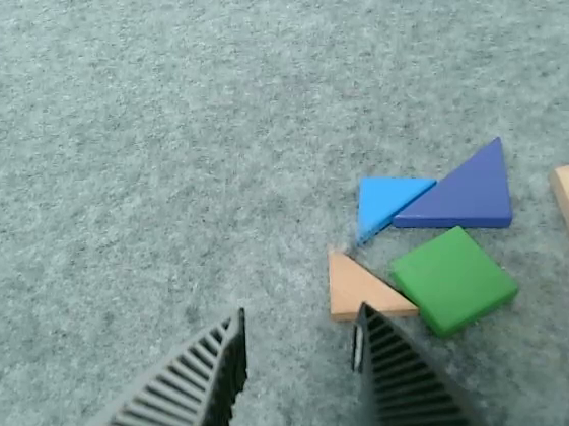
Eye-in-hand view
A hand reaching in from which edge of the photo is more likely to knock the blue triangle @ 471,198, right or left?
Right.
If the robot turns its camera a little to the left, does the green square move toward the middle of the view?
No.
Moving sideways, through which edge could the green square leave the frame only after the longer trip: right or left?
Left.
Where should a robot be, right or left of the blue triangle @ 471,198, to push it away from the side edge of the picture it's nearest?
Right.
